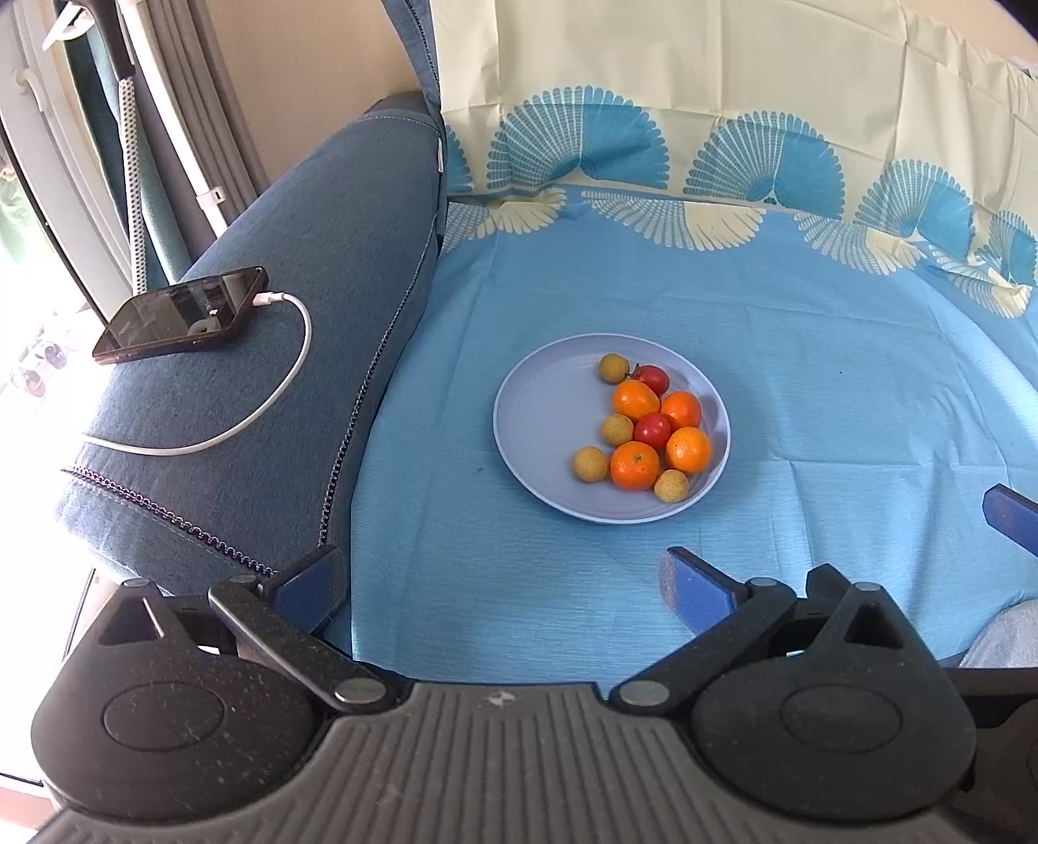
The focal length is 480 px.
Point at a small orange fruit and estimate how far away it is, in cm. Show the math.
Pixel: (689, 449)
Edge pixels: (688, 426), (688, 473)
Apparent size = 473 − 426 = 47 px
Physical size ≈ 3.7 cm
Depth = focal length × physical size / apparent size = 480 × 3.7 / 47 = 37.8 cm
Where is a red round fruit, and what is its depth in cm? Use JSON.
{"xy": [654, 429], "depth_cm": 36.8}
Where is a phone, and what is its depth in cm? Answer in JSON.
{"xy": [196, 315], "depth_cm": 28.7}
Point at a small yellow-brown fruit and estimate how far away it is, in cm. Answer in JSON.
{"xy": [589, 461], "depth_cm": 36.8}
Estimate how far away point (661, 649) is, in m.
0.296
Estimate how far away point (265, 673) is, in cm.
6.0
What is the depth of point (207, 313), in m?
0.286
